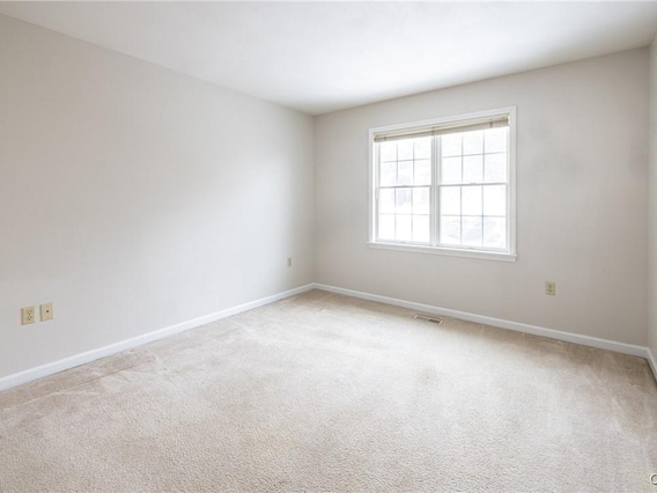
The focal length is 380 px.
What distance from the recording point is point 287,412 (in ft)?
7.58

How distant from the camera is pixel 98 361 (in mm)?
3002

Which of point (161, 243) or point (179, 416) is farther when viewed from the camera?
point (161, 243)

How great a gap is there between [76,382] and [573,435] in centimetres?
313

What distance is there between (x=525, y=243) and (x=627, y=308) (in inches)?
36.5

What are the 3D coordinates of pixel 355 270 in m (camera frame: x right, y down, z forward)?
(0.35, 0.31, 4.97)

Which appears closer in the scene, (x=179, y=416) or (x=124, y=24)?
(x=179, y=416)

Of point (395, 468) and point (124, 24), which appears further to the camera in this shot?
point (124, 24)

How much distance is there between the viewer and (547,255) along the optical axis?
3.53 m

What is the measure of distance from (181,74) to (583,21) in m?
3.25

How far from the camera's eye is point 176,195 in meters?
3.59

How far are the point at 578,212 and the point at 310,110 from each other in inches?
127

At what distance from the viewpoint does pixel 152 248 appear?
3.42 metres

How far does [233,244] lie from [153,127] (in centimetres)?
140

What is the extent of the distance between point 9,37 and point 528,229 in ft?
14.1

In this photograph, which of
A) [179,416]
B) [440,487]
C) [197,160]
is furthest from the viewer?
[197,160]

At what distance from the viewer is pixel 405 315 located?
13.8ft

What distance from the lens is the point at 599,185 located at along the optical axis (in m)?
3.23

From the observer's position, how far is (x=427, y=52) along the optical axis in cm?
312

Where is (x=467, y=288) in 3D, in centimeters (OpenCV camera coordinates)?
(145, 44, 403)

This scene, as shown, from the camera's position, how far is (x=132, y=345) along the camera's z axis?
3.28 meters

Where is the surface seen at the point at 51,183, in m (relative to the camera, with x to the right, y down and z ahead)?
(-2.00, -0.45, 2.76)

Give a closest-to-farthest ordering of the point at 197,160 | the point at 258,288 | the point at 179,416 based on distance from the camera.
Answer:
the point at 179,416 → the point at 197,160 → the point at 258,288
